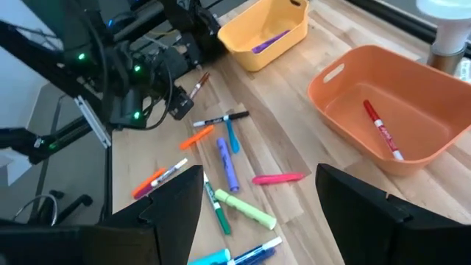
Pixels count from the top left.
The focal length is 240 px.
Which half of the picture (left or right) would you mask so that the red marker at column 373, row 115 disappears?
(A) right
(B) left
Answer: (A)
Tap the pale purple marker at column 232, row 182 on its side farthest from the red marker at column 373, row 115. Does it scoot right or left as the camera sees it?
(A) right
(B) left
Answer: (A)
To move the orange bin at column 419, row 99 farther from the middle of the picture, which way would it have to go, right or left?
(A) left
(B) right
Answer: (B)
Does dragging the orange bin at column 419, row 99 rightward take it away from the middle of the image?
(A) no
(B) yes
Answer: (B)
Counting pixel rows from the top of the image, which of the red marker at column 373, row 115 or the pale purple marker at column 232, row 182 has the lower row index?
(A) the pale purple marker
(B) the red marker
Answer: (B)
